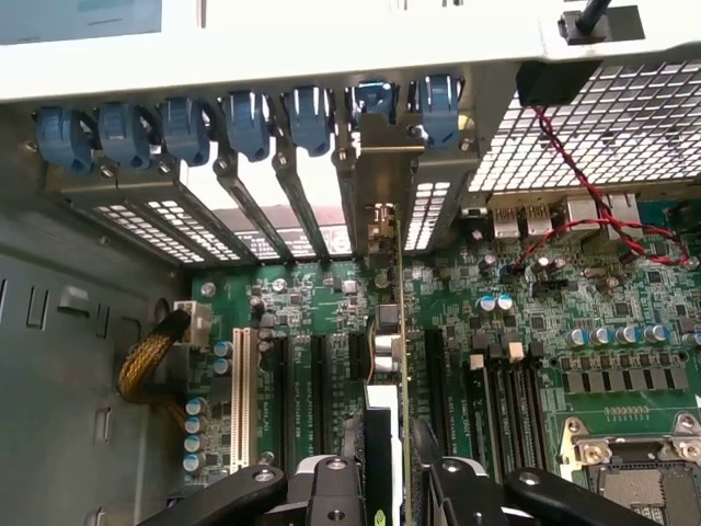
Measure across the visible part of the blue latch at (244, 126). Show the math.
True size ≈ 1.2 cm
Endpoints: (227, 129), (266, 123)
Size in pixels = √((266 − 227)² + (129 − 123)²) = 39 px
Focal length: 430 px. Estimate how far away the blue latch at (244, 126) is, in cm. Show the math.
Depth = focal length × true size / size in pixels = 430 × 1.2 / 39 = 13.2 cm
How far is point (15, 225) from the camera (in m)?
0.138
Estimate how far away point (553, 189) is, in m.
0.216
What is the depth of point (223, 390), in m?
0.232
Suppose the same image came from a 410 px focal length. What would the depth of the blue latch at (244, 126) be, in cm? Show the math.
Depth = focal length × true size / size in pixels = 410 × 1.2 / 39 = 12.6 cm
